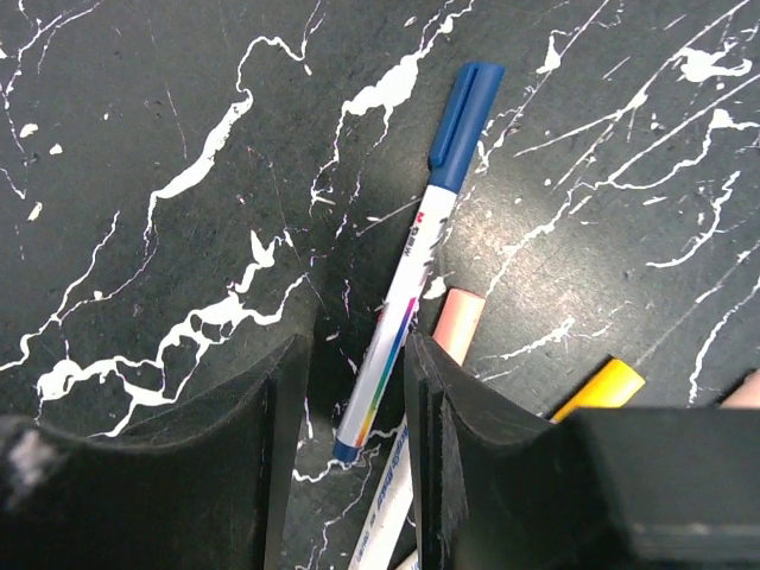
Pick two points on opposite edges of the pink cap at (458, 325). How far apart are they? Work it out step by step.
Physical size ≈ 1.3 cm
Edge pixels: (438, 318), (473, 331)
Apparent size = √((473 − 438)² + (331 − 318)²) = 37 px
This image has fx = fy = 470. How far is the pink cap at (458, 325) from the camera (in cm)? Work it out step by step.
Distance = focal length × physical size ÷ apparent size = 470 × 1.3 ÷ 37 = 16.5 cm
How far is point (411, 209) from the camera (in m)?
0.158
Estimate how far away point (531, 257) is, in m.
0.158
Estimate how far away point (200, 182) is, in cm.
16.2
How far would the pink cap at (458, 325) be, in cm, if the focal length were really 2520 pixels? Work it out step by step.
Distance = focal length × physical size ÷ apparent size = 2520 × 1.3 ÷ 37 = 88.5 cm
